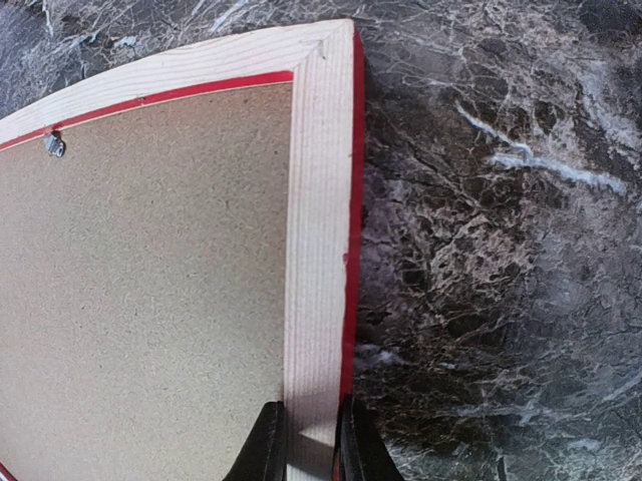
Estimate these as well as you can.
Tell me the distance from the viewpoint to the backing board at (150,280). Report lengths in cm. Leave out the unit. 12
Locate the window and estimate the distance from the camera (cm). Not in the image
